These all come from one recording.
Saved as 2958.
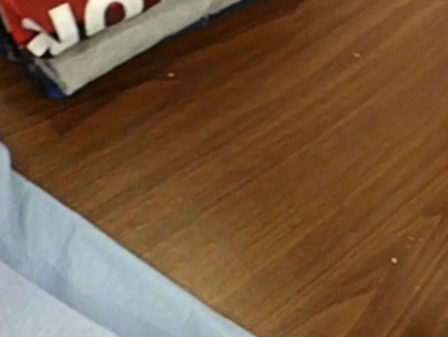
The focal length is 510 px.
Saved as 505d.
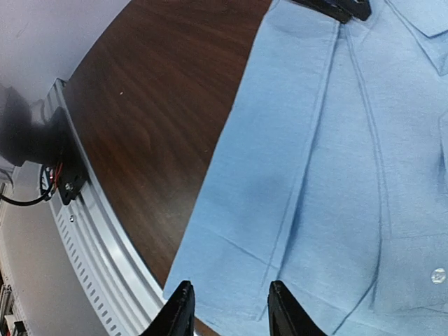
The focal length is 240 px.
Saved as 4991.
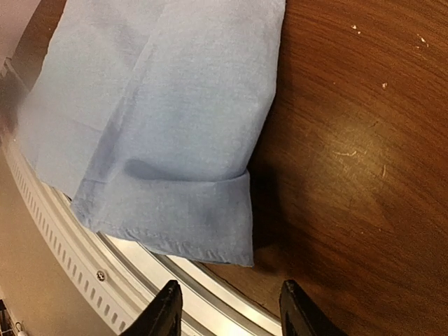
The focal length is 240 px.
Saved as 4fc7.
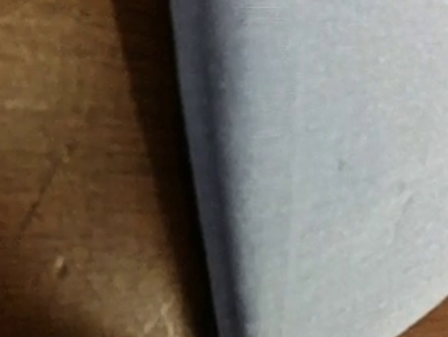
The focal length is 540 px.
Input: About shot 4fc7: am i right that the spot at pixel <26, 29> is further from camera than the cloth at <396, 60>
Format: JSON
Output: {"result": false}
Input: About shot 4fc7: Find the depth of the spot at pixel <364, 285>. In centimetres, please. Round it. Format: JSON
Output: {"result_cm": 10}
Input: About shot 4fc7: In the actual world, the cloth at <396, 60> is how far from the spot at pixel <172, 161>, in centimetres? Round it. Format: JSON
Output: {"result_cm": 4}
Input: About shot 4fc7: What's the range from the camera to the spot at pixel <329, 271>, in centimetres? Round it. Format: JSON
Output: {"result_cm": 9}
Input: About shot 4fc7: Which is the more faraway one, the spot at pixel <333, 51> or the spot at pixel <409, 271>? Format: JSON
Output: {"result": "spot at pixel <409, 271>"}
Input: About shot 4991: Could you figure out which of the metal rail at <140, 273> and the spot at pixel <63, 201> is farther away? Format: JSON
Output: {"result": "spot at pixel <63, 201>"}
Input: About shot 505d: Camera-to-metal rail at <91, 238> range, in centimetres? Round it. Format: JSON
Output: {"result_cm": 27}
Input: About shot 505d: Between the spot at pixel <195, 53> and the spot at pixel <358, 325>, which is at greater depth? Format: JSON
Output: {"result": "spot at pixel <195, 53>"}
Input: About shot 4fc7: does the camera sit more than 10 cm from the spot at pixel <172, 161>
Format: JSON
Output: {"result": false}
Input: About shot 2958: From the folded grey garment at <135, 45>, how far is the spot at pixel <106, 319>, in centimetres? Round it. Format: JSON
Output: {"result_cm": 15}
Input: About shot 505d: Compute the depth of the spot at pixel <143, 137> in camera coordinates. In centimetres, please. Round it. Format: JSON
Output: {"result_cm": 26}
